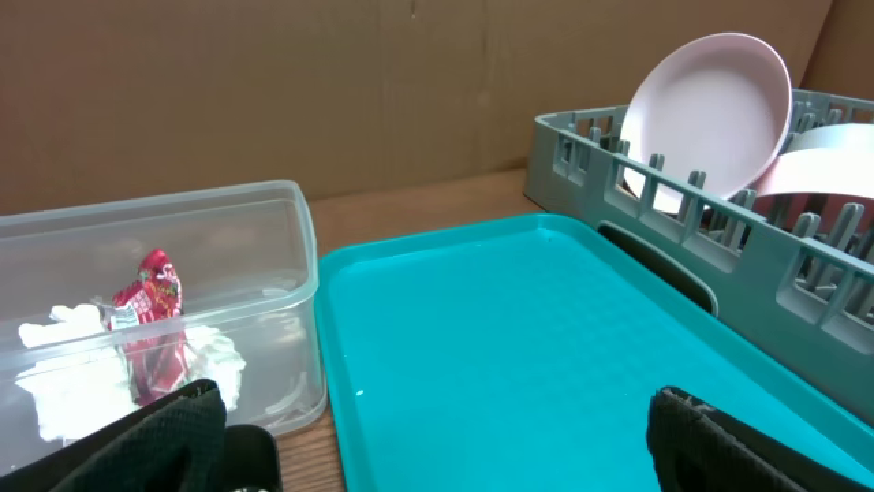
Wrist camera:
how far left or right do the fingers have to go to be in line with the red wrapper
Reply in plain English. I'd say 8.6 inches left.
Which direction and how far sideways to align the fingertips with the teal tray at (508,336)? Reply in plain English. That's 2.3 inches right.
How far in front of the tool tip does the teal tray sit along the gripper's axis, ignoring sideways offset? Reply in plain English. 8.7 inches from the fingertips.
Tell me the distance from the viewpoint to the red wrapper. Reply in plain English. 13.0 inches from the camera.
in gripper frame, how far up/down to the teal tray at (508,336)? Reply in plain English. Shift 6.0 inches down.
